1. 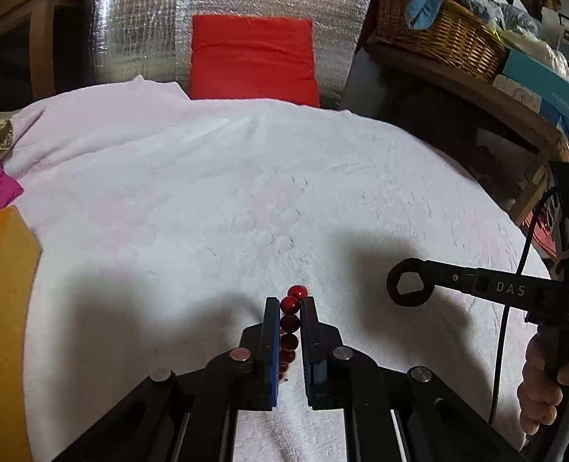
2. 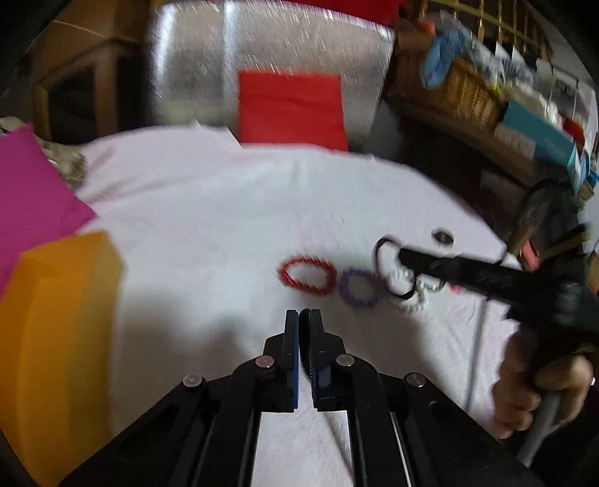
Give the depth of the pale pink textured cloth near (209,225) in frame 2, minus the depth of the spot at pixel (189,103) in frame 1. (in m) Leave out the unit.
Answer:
-0.14
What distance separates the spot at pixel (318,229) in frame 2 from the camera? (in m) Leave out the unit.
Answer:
0.34
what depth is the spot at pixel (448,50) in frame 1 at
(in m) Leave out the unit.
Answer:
0.47
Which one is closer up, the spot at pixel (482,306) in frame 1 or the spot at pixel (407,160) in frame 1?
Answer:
spot at pixel (482,306) in frame 1
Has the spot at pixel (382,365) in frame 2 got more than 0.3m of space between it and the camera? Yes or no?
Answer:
No
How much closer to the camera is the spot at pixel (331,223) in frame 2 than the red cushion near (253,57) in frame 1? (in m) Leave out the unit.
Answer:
0.27
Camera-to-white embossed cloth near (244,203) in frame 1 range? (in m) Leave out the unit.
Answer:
0.28
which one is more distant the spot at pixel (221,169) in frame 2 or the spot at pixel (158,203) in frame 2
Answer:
spot at pixel (221,169) in frame 2
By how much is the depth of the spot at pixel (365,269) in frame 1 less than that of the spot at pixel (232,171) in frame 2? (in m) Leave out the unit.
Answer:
0.23
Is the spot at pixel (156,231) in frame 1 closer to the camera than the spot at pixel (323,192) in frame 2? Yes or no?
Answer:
Yes
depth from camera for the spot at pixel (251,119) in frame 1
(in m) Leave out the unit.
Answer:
0.48
